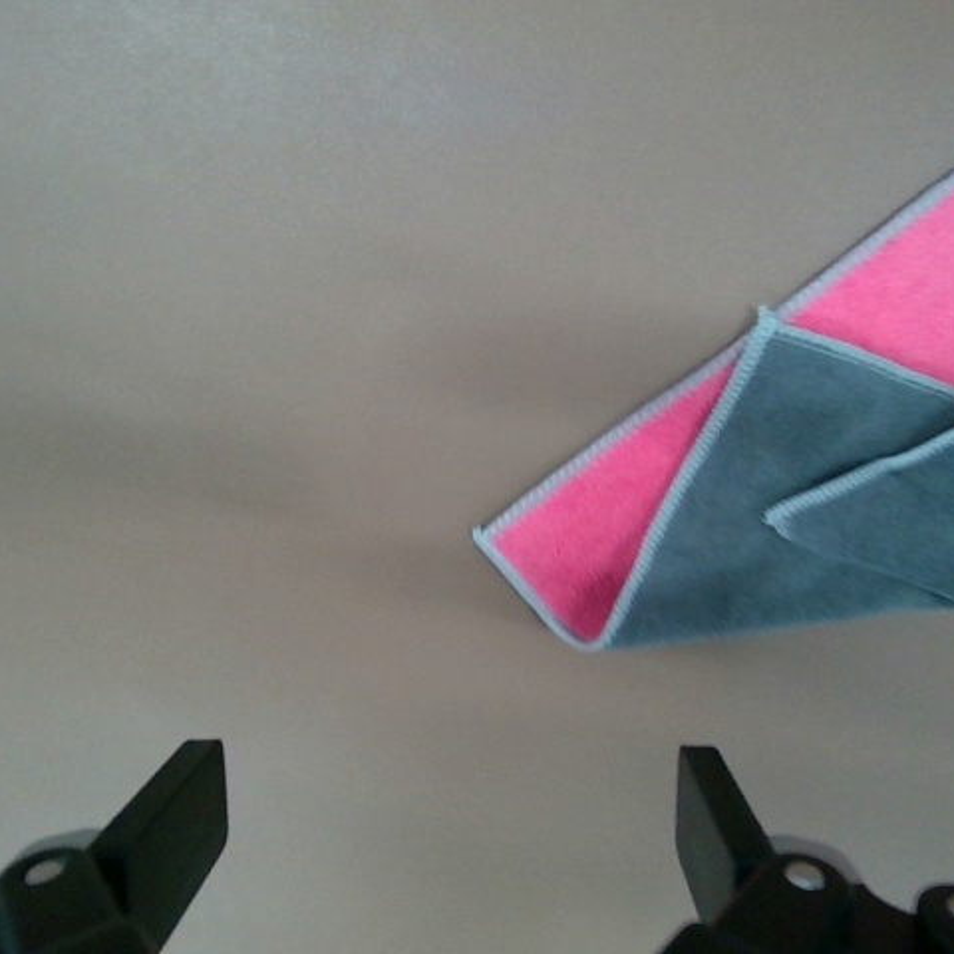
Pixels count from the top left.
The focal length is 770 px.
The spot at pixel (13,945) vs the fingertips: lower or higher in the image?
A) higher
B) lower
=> B
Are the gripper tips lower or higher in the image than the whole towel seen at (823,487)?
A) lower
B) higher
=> A
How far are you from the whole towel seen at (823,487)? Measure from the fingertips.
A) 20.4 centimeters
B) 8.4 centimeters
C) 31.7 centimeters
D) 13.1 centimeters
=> A
